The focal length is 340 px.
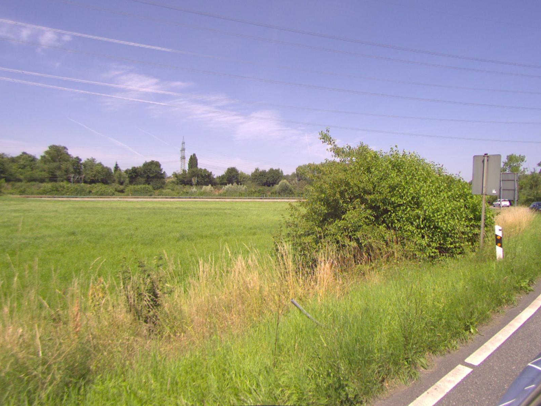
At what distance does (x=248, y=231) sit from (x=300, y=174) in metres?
14.0

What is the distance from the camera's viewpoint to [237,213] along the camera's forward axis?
1726 inches

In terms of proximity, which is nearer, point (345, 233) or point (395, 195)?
point (345, 233)

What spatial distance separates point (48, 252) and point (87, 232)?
4.95m

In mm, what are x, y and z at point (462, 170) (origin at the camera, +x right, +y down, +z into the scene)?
(6444, -1061, 11284)

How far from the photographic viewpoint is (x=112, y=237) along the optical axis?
19.2 metres

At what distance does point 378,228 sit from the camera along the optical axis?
752 centimetres

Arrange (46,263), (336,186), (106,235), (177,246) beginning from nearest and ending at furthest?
(336,186) → (46,263) → (177,246) → (106,235)

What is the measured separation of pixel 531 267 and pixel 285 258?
945 cm

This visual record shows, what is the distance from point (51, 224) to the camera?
2529cm

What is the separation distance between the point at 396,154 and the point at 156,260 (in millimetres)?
10214

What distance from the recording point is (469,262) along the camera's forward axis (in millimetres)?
7566

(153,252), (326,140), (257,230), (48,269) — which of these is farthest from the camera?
(257,230)

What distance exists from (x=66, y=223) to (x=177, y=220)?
9.75 metres

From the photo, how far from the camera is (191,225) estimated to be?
2844cm

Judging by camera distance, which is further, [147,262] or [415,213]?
[147,262]

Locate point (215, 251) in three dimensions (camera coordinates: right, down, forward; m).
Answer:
(-2.71, 2.30, 16.52)

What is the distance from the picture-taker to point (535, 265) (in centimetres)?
700

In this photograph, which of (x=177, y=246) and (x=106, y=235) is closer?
(x=177, y=246)

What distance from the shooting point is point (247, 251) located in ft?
55.3

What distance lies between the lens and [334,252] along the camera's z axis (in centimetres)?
868

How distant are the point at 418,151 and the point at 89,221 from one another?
2710 cm

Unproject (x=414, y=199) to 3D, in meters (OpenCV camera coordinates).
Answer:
(4.05, -0.09, 9.49)
